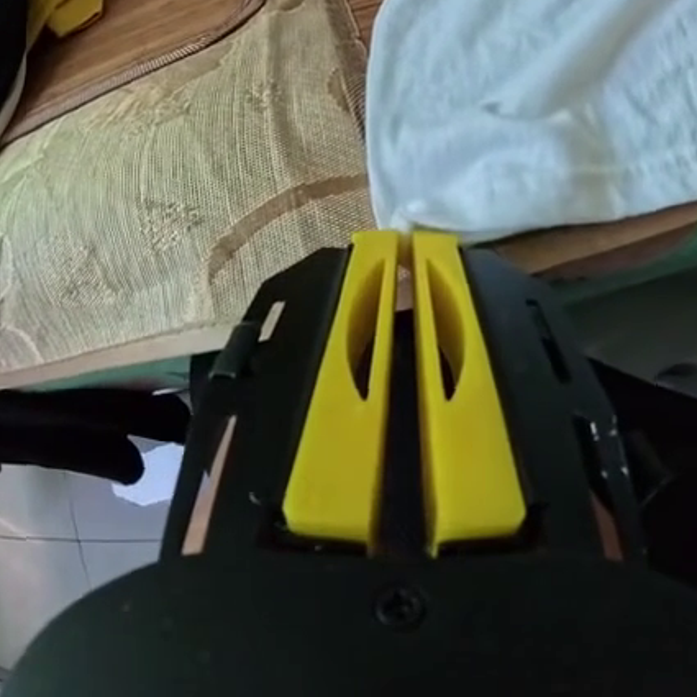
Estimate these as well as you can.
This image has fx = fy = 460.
excess range of pixel (171, 0) relative to pixel (656, 243) (centimeters): 8.9
camera depth of pixel (107, 533) (centimeters): 84.3
sensor-to-pixel (486, 207) distance (centimeters): 16.2
depth to pixel (684, 89) (centimeters): 15.5
line length pixel (171, 0) to pixel (245, 45) (centimeters): 12.2
